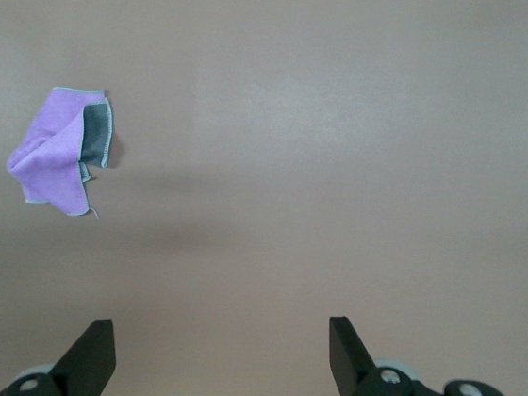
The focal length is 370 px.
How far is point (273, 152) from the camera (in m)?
0.591
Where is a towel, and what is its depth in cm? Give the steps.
Position in the image: (68, 136)
Opposite edges: (41, 202), (84, 90)
Span in pixels = sqrt((84 - 41)**2 + (202 - 90)**2) = 120 px
True span ~ 19.2 cm
Distance from the camera = focal length * true span / span in pixels = 370 * 19.2 / 120 = 59.2 cm
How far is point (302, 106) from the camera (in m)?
0.583
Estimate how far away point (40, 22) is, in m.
0.555
